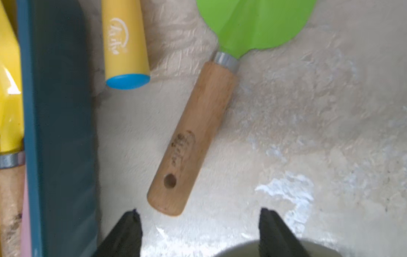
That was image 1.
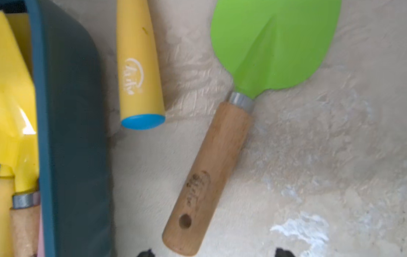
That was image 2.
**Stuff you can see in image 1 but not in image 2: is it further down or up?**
down

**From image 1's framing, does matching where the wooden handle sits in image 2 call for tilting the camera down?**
no

